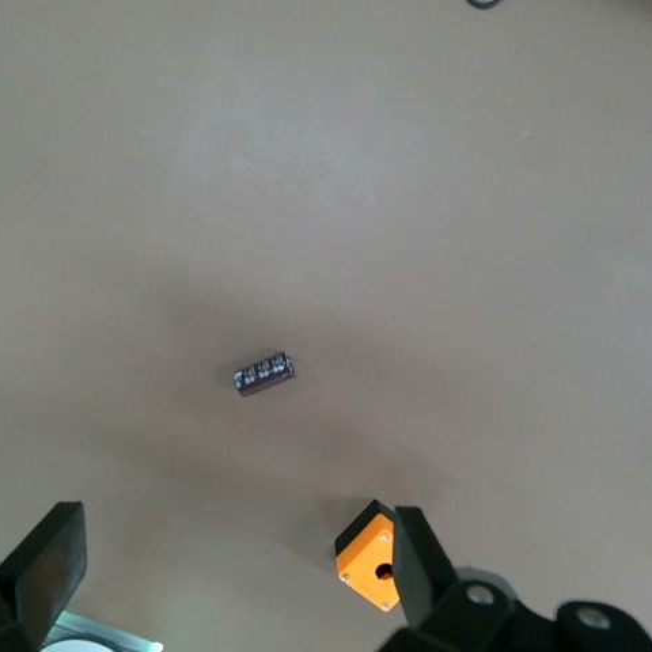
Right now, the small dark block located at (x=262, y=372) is 40.2 cm from the gripper tips.
